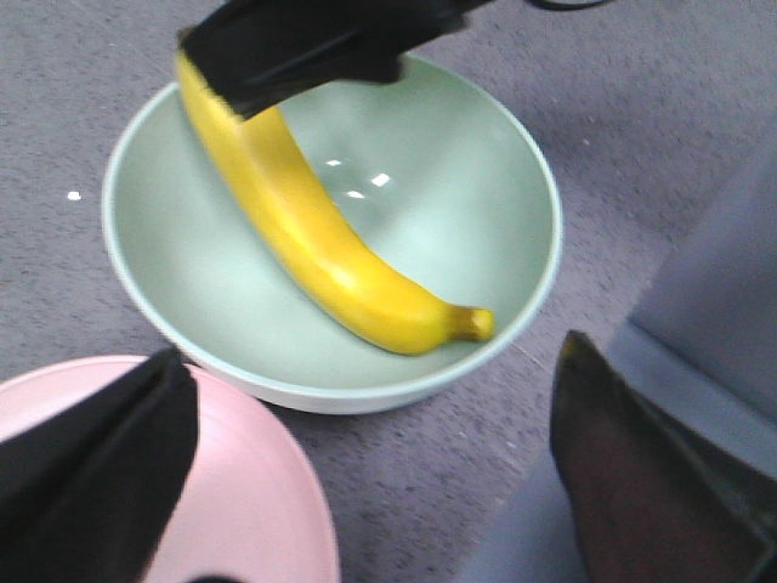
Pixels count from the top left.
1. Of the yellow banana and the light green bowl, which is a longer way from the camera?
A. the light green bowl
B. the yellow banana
A. the light green bowl
